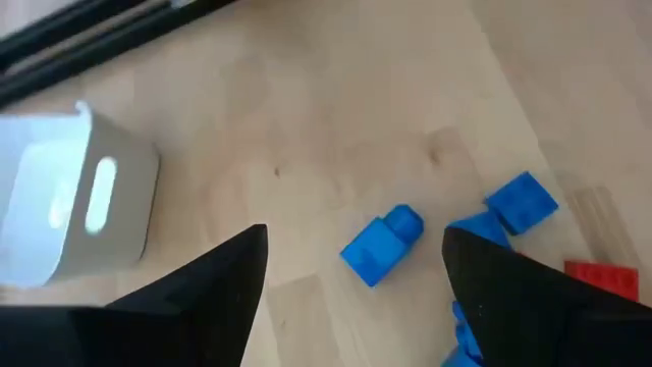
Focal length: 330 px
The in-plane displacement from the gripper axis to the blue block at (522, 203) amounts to 121 mm right and 31 mm down.
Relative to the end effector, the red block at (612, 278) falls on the right.
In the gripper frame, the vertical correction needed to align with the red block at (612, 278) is 69 mm down.
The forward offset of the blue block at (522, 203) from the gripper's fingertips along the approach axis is 110 mm.
